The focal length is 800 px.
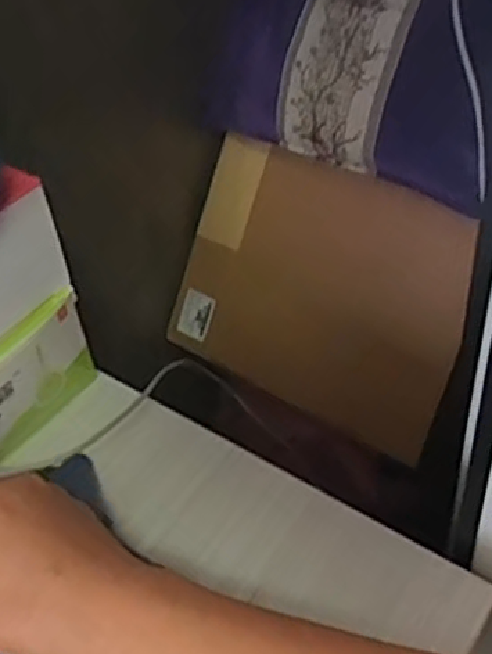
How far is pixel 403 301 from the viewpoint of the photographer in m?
0.608

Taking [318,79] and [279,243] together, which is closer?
[318,79]

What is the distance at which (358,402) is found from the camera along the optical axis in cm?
64.3

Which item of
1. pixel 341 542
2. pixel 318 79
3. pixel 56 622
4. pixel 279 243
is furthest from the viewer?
pixel 279 243

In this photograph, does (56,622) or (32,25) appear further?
(32,25)

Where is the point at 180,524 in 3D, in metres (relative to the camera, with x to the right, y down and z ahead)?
(-0.036, 0.111, 0.464)

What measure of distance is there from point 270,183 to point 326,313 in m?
0.117

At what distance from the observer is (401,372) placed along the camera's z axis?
2.062ft

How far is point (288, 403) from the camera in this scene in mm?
668

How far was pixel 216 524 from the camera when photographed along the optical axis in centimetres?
46.0

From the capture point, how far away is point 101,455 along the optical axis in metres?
0.496

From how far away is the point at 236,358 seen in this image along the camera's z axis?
68.8 centimetres

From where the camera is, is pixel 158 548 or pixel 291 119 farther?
pixel 291 119

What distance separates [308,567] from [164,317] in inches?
13.00

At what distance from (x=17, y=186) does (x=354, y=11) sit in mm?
286

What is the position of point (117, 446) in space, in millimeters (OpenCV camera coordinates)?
(-78, 73, 501)

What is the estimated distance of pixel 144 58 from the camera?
0.600 meters

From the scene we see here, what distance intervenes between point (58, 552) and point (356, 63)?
393 mm

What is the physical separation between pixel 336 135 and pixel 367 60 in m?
0.058

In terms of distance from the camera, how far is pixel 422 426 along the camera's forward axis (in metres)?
0.627

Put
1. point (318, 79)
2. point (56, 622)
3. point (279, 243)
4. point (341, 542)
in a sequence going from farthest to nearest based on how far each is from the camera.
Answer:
point (279, 243) → point (318, 79) → point (341, 542) → point (56, 622)

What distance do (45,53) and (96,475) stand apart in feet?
0.862

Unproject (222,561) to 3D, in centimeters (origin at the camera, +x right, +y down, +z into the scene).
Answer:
(-1.2, 12.7, 44.4)
